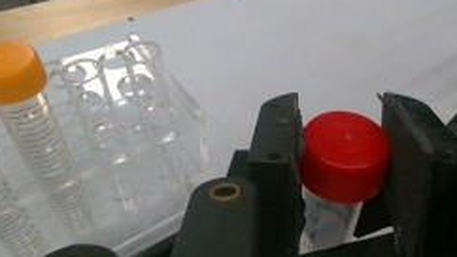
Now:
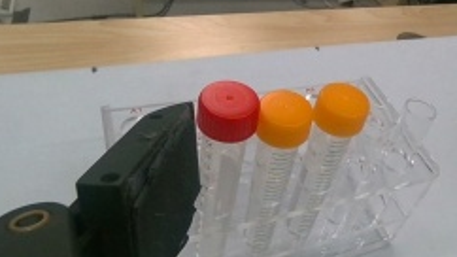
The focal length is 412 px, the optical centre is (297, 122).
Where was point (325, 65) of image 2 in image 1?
[140, 34]
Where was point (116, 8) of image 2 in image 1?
out of view
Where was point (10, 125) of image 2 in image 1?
out of view
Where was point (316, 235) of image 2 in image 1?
[99, 217]
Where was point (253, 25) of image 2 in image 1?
[64, 10]
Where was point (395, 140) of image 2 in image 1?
[156, 93]
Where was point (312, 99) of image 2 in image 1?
[59, 70]
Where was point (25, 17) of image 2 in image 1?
out of view
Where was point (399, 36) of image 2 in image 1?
out of view
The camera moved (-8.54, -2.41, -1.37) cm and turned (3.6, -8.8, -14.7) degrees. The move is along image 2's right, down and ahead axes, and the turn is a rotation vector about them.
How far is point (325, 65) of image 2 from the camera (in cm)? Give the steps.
Same point in image 1: (140, 34)
Lens distortion: small
Corrected for the turn = (140, 34) rotated by (-3.6, 8.8, 14.7) degrees = (232, 36)
Parallax in x = 232 - 325 = -93 px
Pixels from centre = 232 - 297 = -65 px
Depth = (focal length * move right - pixels from centre * move ahead) / parallax = (412 * (-8.54) - (-65) * (-1.37)) / (-93) = (-3518.48 - 89.05) / (-93) = -3607.53 / (-93) = 38.8 cm
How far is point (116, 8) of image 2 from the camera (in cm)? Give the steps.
Same point in image 1: out of view, so can't triangulate
Estimated depth ≈ 160.3 cm
